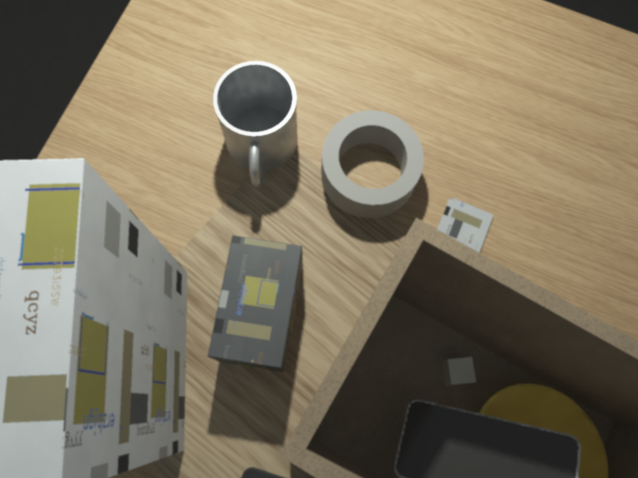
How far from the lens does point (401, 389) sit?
63.4 cm

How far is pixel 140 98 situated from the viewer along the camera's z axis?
0.726 metres

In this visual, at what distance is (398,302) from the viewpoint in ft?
2.162

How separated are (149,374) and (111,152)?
32.3cm

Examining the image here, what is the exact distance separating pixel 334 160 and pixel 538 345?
0.929 feet

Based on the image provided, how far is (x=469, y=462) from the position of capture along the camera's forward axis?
52.8cm

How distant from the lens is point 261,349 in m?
0.570

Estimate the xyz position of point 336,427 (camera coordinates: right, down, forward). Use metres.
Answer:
(0.019, 0.197, 0.622)

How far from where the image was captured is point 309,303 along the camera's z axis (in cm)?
66.0

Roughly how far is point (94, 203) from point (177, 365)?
268 millimetres

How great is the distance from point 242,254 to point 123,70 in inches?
12.22

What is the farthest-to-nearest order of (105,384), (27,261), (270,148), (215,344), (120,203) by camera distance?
(270,148)
(215,344)
(120,203)
(105,384)
(27,261)

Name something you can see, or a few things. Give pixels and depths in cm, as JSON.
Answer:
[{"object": "box", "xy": [256, 304], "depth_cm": 58.2}, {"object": "mug", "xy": [257, 110], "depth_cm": 71.8}, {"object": "block", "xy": [458, 371], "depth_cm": 61.5}]

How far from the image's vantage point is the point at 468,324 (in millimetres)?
601

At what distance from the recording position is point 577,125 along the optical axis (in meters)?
0.726

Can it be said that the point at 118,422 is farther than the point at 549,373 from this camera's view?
No

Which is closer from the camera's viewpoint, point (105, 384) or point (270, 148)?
point (105, 384)

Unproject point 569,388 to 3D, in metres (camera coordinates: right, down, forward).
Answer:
(0.255, 0.153, 0.606)
